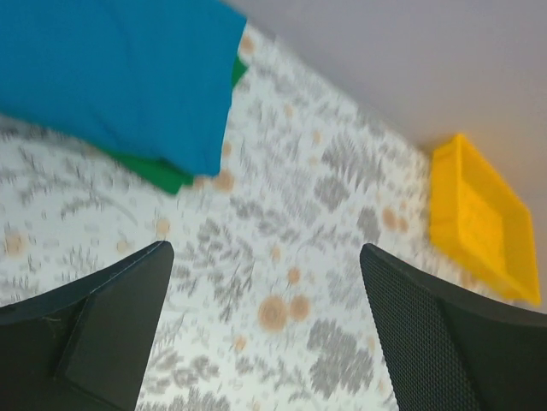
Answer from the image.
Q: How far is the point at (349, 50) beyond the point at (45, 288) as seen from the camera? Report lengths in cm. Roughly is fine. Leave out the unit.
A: 27
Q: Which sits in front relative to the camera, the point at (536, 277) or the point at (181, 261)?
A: point at (181, 261)
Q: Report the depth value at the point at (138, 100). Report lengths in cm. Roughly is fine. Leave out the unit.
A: 29
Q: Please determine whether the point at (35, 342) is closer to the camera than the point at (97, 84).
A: Yes
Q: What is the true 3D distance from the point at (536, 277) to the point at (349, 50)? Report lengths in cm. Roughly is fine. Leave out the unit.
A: 68
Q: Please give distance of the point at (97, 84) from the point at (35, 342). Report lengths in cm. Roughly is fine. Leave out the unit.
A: 26
